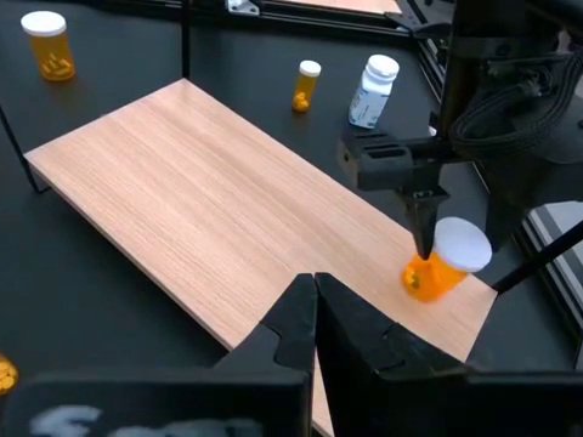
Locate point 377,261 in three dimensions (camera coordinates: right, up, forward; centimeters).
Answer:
(7.5, -3.8, 35.1)

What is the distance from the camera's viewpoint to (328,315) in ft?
0.27

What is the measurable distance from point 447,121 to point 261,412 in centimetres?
25.0

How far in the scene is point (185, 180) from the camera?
364mm

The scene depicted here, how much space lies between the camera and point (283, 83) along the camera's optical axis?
0.57 m

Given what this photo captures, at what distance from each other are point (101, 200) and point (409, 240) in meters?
0.28

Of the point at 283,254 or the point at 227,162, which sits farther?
the point at 227,162

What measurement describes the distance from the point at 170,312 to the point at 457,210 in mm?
348

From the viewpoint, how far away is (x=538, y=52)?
0.21m

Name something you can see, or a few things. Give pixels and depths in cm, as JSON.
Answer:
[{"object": "amber bottle", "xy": [436, 270], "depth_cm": 29.8}]

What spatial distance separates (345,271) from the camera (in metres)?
0.34

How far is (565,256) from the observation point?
0.44m

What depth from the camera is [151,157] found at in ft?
1.23

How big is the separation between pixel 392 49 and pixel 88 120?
0.52 meters

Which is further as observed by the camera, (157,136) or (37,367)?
(157,136)

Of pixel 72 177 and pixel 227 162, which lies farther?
pixel 227 162

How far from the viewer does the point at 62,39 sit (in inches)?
17.92

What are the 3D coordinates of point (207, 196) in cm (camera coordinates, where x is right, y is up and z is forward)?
(-7.8, 2.1, 35.8)
